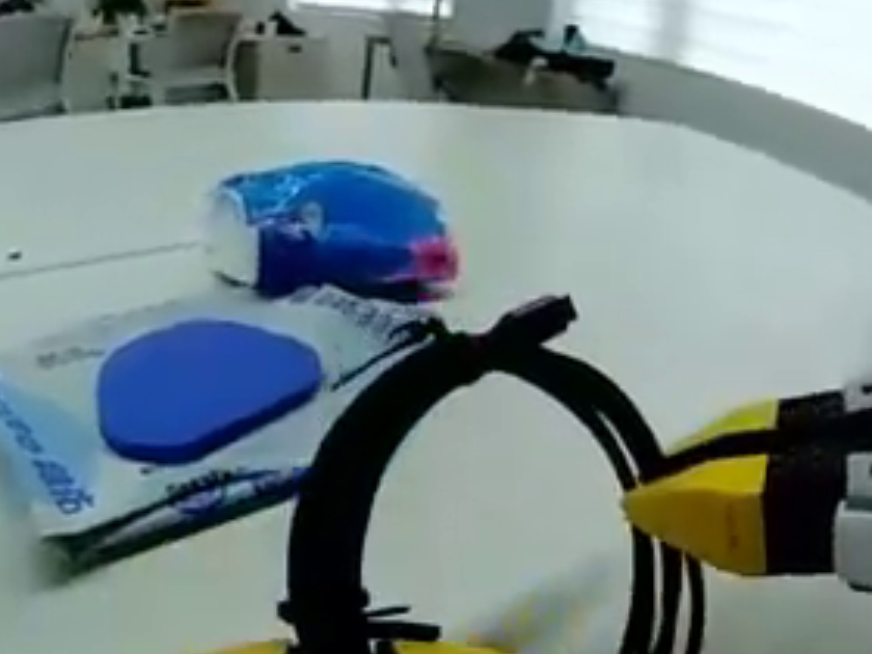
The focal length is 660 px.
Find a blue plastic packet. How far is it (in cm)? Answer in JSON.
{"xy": [356, 228], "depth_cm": 39.7}
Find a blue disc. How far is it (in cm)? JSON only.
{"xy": [197, 384], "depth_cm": 27.9}
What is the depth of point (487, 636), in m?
0.194
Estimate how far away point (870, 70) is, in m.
1.515
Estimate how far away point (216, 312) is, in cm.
33.9
